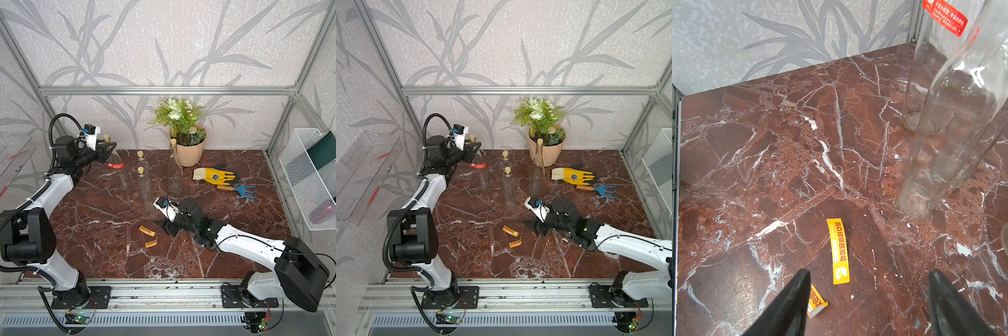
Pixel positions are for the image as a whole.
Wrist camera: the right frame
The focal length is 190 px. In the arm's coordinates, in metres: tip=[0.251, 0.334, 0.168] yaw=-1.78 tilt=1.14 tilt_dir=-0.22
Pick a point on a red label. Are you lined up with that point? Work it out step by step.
Red label: pixel (944, 16)
Going straight down, the gripper lands at: (865, 308)
Error right in the picture ≈ 0.090 m
Error up in the picture ≈ 0.268 m
Picture right, in the arm's axes = (cos(yaw), sin(yaw)) = (cos(-1.78), sin(-1.78)) = (-0.208, -0.978)
Picture up, in the arm's axes = (-sin(yaw), cos(yaw)) = (0.978, -0.208)
Move = error right * picture right + error up * picture up = 0.090 * (-0.208, -0.978) + 0.268 * (0.978, -0.208) = (0.243, -0.144) m
New position = tip + move = (0.251, 0.334) + (0.243, -0.144) = (0.494, 0.190) m
Length of the move = sqrt(0.243^2 + (-0.144)^2) = 0.282 m
Lined up (within 0.02 m)? 0.282 >= 0.02, so no
